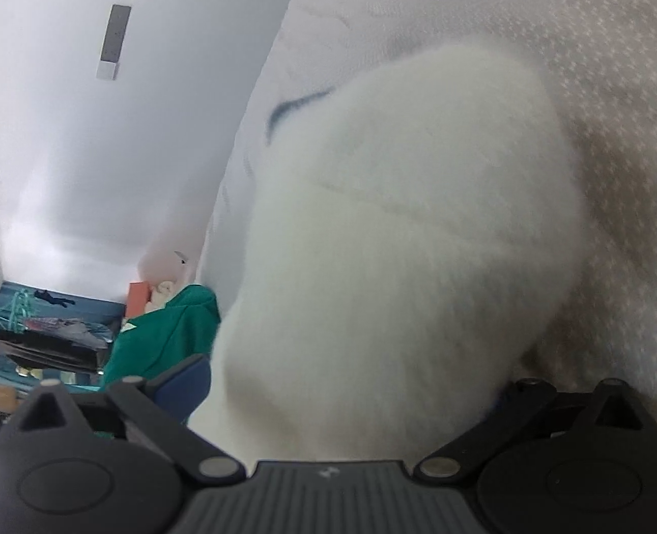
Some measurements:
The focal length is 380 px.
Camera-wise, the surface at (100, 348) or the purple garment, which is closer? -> no purple garment visible
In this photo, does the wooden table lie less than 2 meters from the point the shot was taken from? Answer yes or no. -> not found
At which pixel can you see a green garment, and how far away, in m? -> (162, 335), 0.62 meters
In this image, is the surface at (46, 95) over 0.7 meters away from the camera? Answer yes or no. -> yes
